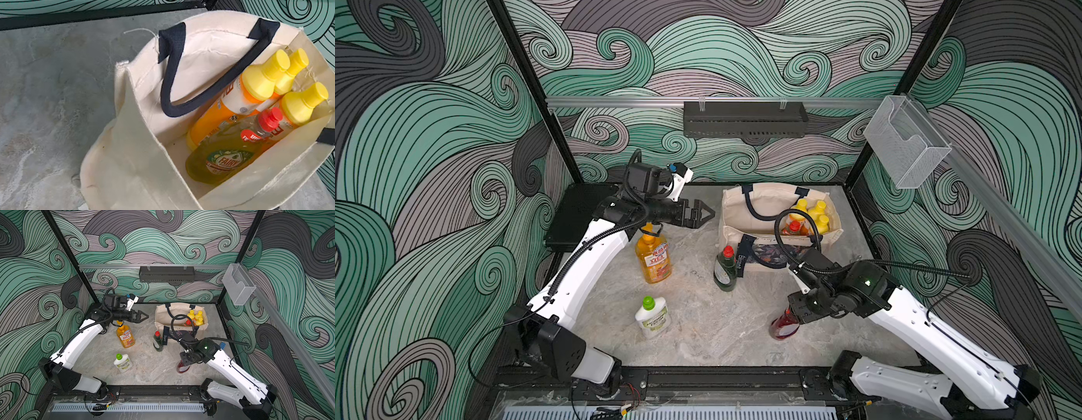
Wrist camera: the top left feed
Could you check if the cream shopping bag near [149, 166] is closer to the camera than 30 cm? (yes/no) Yes.
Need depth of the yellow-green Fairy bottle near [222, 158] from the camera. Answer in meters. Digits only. 0.419
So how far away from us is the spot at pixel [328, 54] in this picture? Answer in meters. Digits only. 0.641
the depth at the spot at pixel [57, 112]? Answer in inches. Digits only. 17.2
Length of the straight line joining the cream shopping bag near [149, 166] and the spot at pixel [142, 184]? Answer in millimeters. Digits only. 32
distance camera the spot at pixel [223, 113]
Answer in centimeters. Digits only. 42.2
